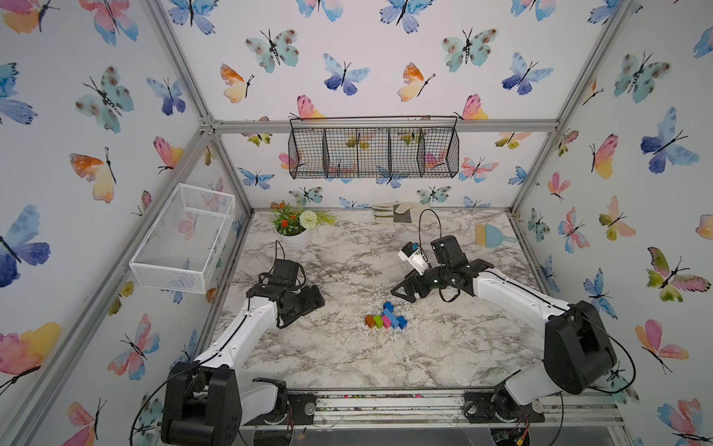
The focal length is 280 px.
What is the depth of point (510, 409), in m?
0.666
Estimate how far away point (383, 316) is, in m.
0.897
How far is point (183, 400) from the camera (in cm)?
40.5
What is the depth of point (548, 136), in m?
0.987
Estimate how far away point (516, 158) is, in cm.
106.2
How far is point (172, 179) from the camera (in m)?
0.765
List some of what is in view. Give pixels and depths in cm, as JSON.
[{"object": "aluminium base rail", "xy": [395, 410], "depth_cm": 76.4}]
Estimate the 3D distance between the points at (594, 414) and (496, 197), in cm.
80.2
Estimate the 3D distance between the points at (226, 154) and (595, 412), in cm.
140.9
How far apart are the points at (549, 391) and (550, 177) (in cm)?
78.7
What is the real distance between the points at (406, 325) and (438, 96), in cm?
74.5
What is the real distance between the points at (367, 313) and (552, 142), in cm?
88.3
